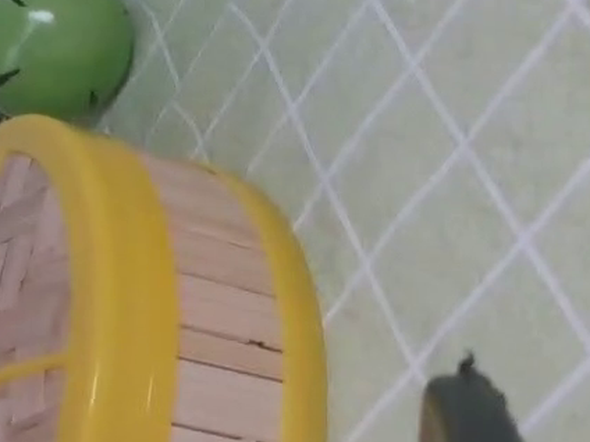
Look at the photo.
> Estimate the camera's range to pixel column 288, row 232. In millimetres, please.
419 millimetres.
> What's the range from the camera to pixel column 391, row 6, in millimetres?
402 millimetres.
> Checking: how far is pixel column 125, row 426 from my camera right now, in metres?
0.358 metres.
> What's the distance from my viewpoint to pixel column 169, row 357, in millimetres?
370 millimetres.
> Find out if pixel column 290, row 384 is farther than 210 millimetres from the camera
Yes.
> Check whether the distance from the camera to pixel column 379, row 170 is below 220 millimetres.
No.
